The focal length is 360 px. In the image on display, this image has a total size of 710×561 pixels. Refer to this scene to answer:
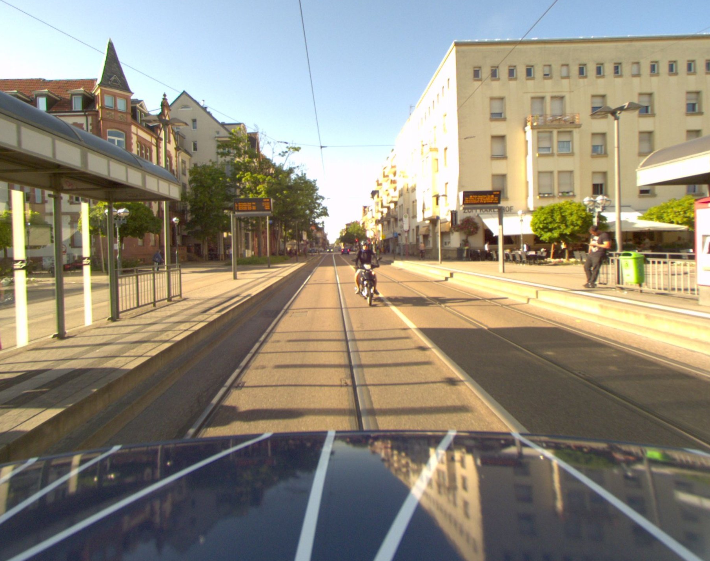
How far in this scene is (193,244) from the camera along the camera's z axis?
45.0 m

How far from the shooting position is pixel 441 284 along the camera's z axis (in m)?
14.7

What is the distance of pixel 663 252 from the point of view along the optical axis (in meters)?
24.6

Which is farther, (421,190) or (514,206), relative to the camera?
(421,190)

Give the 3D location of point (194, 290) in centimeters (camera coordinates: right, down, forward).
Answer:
(-570, 35, 1234)

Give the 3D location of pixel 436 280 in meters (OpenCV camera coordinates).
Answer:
(3.59, -0.06, 16.36)

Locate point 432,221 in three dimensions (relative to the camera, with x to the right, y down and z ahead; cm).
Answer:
(823, -654, 3903)

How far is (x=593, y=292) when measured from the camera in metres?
9.57

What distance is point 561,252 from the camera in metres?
27.7

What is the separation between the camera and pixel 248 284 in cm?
1351

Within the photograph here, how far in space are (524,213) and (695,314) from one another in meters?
25.7

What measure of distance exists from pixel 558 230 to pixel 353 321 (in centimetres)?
2129

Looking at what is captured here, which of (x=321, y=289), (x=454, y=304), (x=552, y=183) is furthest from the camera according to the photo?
(x=552, y=183)

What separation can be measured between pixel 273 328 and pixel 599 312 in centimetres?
628

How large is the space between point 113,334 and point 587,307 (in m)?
8.88

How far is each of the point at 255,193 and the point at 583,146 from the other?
28.7 m

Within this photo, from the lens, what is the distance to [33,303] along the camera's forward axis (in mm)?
11466

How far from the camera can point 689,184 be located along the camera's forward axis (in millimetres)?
6008

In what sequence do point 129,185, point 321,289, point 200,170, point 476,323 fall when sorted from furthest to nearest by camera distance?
point 200,170, point 321,289, point 476,323, point 129,185

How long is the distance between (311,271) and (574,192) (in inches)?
901

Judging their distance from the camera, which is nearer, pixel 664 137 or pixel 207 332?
pixel 207 332

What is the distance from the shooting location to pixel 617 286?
9.37 m

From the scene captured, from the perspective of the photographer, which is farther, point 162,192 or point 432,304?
point 432,304
